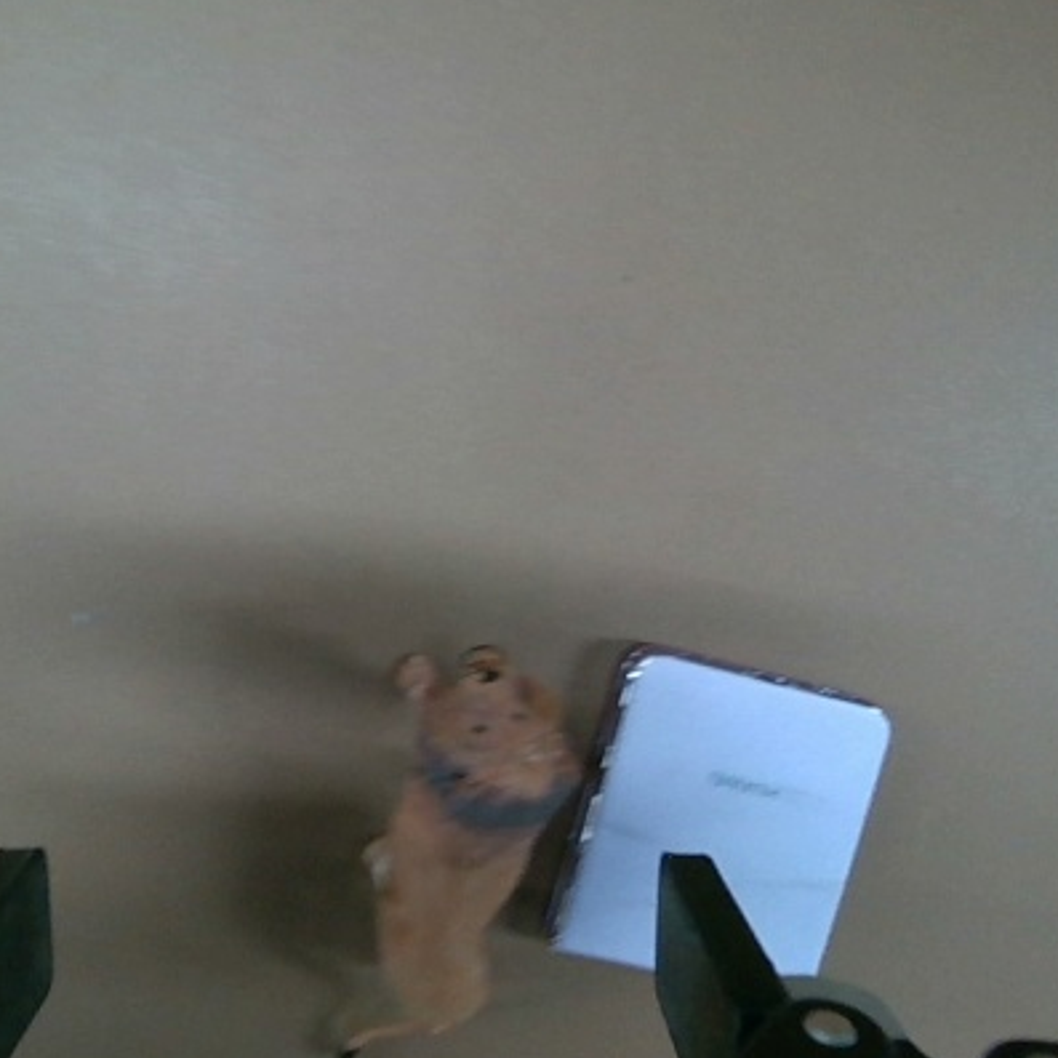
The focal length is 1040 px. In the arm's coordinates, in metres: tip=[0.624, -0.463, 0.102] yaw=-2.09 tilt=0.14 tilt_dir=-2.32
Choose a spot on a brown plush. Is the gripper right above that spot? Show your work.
Brown plush: pixel (494, 774)
Going straight down, the gripper lands at: (325, 673)
Error right in the picture ≈ 0.031 m
Error up in the picture ≈ -0.002 m
Picture right, in the arm's axes = (cos(yaw), sin(yaw)) = (cos(-2.09), sin(-2.09)) = (-0.496, -0.868)
Picture up, in the arm's axes = (-sin(yaw), cos(yaw)) = (0.868, -0.496)
Move = error right × picture right + error up × picture up = 0.031 × (-0.496, -0.868) + (-0.002) × (0.868, -0.496) = (-0.017, -0.026) m
Target = tip + move = (0.624, -0.463) + (-0.017, -0.026) = (0.607, -0.489) m
Length of the move = √((-0.017)² + (-0.026)²) = 0.031 m
Lined up (within 0.02 m)? 0.031 ≥ 0.02, so no
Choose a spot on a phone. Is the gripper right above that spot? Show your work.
Phone: pixel (736, 766)
Going straight down, the gripper lands at: (325, 673)
Error right in the picture ≈ 0.109 m
Error up in the picture ≈ -0.029 m
Picture right, in the arm's axes = (cos(yaw), sin(yaw)) = (cos(-2.09), sin(-2.09)) = (-0.496, -0.868)
Picture up, in the arm's axes = (-sin(yaw), cos(yaw)) = (0.868, -0.496)
Move = error right × picture right + error up × picture up = 0.109 × (-0.496, -0.868) + (-0.029) × (0.868, -0.496) = (-0.079, -0.080) m
Target = tip + move = (0.624, -0.463) + (-0.079, -0.080) = (0.545, -0.543) m
Length of the move = √((-0.079)² + (-0.080)²) = 0.112 m
Lined up (within 0.02 m)? 0.112 ≥ 0.02, so no
